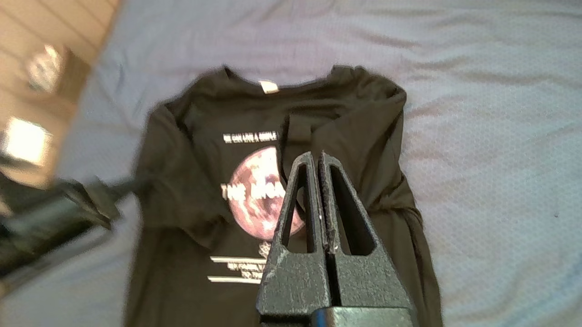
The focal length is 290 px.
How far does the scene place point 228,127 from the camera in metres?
0.482

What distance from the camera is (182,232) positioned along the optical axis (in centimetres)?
44.0

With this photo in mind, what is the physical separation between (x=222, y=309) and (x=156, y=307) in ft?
0.328

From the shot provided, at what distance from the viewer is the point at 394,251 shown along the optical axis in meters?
0.371

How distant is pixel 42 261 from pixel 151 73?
0.386 meters

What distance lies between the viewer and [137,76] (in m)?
0.565

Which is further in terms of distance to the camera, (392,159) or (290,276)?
(392,159)

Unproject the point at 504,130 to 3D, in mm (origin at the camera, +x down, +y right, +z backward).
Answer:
(-48, 299, -409)

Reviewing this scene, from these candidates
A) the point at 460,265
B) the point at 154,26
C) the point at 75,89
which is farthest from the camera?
the point at 75,89

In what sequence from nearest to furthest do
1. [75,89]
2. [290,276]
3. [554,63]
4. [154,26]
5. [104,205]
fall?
[290,276]
[104,205]
[554,63]
[154,26]
[75,89]

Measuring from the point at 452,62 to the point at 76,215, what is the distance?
53.8 cm

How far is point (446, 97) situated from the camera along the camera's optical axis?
0.438 metres

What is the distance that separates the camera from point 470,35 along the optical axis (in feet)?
1.512

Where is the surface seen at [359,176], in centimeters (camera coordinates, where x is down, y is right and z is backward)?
(1.7, 9.4, -41.3)

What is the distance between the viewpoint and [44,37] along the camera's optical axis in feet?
3.650

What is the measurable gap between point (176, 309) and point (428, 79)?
1.651 feet

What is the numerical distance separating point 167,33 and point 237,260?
0.470 metres

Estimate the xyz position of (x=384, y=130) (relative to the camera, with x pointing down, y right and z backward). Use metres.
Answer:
(-0.048, 0.130, -0.412)

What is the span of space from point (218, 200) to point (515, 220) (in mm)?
407

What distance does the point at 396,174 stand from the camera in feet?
1.328

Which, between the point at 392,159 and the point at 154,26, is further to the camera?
the point at 154,26

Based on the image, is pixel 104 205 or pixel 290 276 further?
pixel 104 205

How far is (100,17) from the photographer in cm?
133.2
